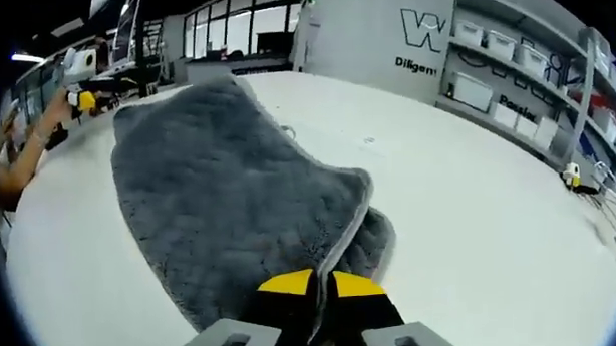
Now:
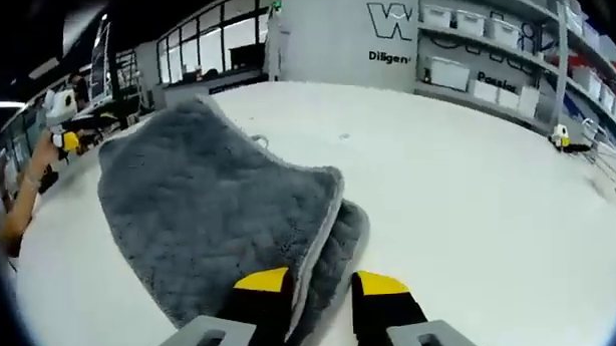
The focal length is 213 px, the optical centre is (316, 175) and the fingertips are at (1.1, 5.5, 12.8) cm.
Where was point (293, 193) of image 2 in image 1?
[321, 192]
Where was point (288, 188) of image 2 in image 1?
[316, 186]
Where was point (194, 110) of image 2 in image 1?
[227, 91]
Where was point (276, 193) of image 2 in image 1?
[304, 190]
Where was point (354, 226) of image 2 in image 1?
[380, 235]
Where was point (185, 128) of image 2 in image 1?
[214, 108]
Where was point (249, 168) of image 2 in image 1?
[277, 161]
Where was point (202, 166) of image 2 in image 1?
[227, 151]
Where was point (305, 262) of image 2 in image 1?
[323, 263]
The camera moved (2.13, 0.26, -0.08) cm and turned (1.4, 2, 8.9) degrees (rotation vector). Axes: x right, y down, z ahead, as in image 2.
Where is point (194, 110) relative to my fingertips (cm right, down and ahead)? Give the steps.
Match in image 1: (227, 91)
Lens distortion: too large to triangulate
Estimated depth ≈ 19.4 cm
Right of the camera ≈ -13.2 cm
Down from the camera ≈ -6.9 cm
From the fingertips = (right, down, depth) - fingertips = (-13.2, -6.9, 19.4) - (1.1, 5.5, 12.8) = (-14.3, -12.4, 6.6) cm
Between the fingers? no
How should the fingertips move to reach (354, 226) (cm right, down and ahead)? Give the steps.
Match in image 1: (380, 235)
Lens distortion: too large to triangulate
Estimated depth ≈ 14.9 cm
Right of the camera = (x - centre x) · depth / focal length = (354 - 316) · 14.9 / 213 = 2.7 cm
Down from the camera = (y - centre y) · depth / focal length = (226 - 175) · 14.9 / 213 = 3.6 cm
From the fingertips = (right, down, depth) - fingertips = (2.7, 3.6, 14.9) - (1.1, 5.5, 12.8) = (1.6, -1.9, 2.1) cm
Between the fingers? no
